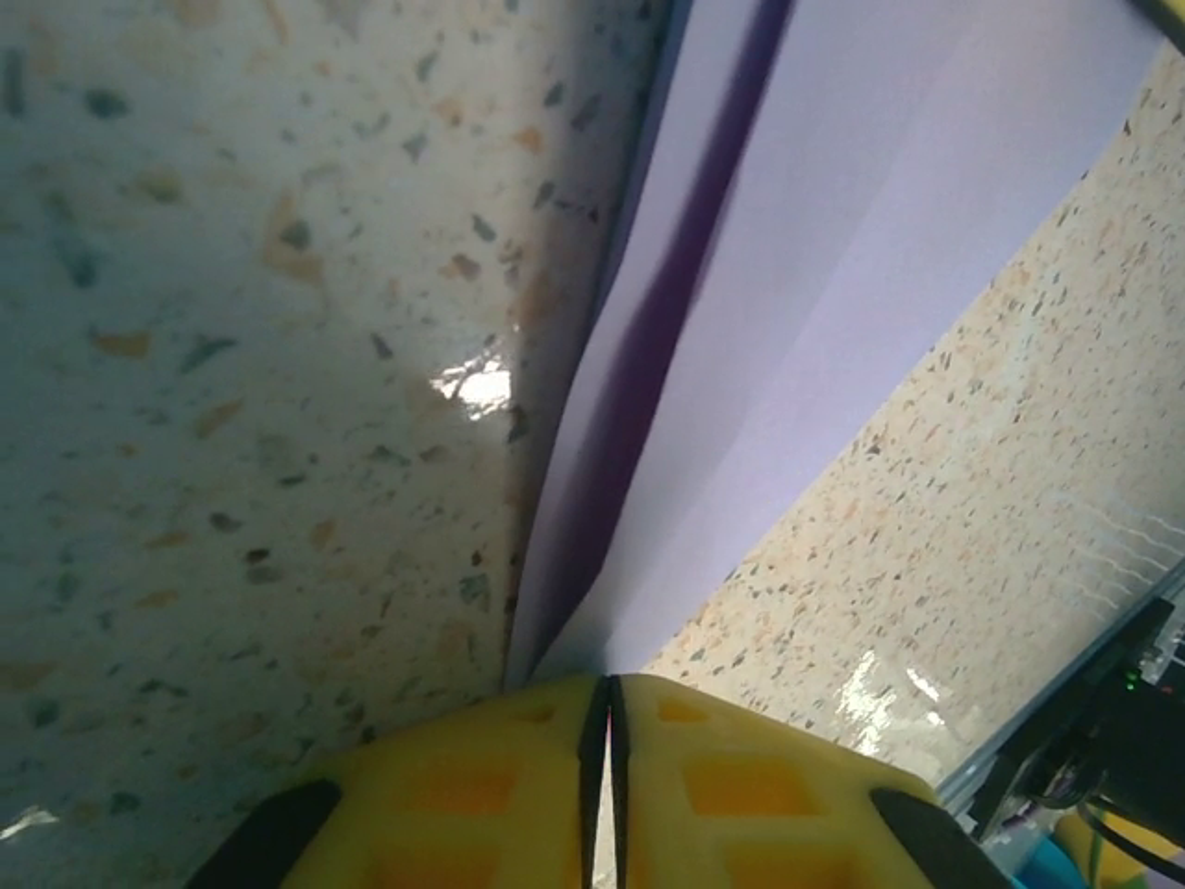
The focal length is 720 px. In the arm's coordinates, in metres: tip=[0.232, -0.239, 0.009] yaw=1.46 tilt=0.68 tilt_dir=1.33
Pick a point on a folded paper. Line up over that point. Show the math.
Folded paper: at (815, 315)
Where the gripper would land: (593, 698)
Gap right in the image ≈ 0.033 m
Gap up in the image ≈ 0.046 m
Image right, in the arm's axes = (cos(yaw), sin(yaw)) = (cos(1.46), sin(1.46)) = (0.111, 0.994)
Image up, in the arm's axes = (-sin(yaw), cos(yaw)) = (-0.994, 0.111)
Move = gap right × image right + gap up × image up = 0.033 × (0.111, 0.994) + 0.046 × (-0.994, 0.111) = (-0.042, 0.038) m
Goal = tip + move = (0.232, -0.239) + (-0.042, 0.038) = (0.190, -0.201) m
Distance to move = √((-0.042)² + 0.038²) = 0.057 m
Lined up already (within 0.02 m)? 0.057 ≥ 0.02, so no
